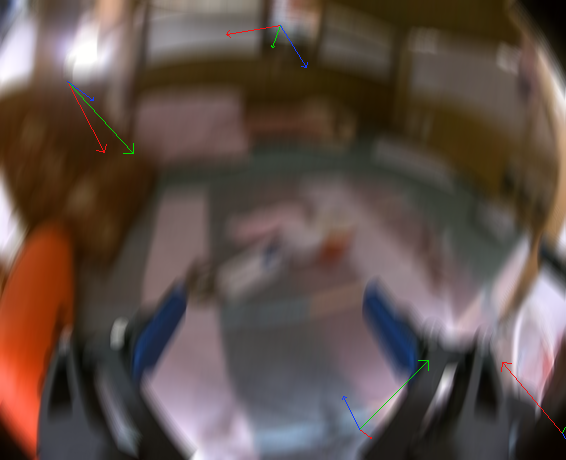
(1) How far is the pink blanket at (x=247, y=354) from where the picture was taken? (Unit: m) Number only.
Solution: 0.262
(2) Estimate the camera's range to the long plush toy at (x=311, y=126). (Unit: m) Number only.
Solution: 1.018
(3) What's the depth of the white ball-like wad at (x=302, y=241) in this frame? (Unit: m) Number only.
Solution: 0.372
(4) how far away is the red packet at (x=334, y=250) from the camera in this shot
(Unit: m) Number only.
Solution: 0.409
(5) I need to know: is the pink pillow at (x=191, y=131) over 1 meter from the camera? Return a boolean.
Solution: false
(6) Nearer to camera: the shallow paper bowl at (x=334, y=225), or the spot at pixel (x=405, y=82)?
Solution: shallow paper bowl at (x=334, y=225)
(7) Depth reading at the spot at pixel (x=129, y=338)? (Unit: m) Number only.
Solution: 0.061
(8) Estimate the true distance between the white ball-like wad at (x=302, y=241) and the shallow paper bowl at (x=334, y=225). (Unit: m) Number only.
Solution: 0.094
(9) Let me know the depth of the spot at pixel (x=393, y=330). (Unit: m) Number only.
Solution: 0.073
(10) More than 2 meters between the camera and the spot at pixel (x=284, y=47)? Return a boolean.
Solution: false
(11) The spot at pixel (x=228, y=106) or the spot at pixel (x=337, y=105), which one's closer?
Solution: spot at pixel (x=228, y=106)
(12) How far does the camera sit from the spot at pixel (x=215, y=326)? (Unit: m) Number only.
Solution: 0.292
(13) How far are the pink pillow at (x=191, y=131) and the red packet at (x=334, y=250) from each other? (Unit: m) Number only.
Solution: 0.681
